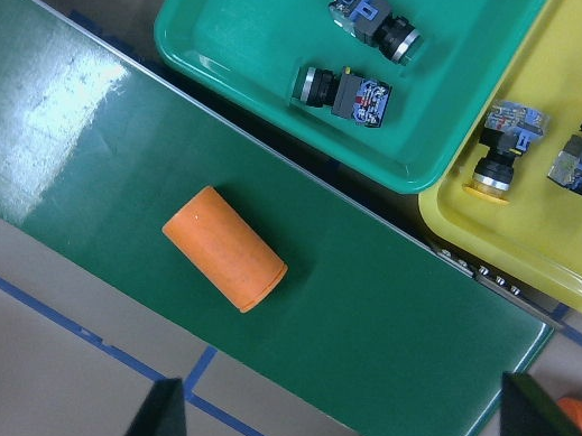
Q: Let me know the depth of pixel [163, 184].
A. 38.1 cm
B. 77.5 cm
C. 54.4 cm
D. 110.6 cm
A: A
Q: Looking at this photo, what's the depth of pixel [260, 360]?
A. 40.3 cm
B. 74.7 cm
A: A
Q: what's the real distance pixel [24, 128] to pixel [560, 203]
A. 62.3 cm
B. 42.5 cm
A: B
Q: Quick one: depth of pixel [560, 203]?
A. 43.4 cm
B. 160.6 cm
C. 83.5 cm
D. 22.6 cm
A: A
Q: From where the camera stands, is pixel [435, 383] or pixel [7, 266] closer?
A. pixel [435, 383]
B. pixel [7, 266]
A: A
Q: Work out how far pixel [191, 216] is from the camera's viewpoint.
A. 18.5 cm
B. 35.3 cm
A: B
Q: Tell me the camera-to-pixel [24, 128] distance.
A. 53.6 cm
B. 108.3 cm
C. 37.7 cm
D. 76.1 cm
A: C
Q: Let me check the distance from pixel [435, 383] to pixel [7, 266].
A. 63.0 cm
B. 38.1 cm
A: B
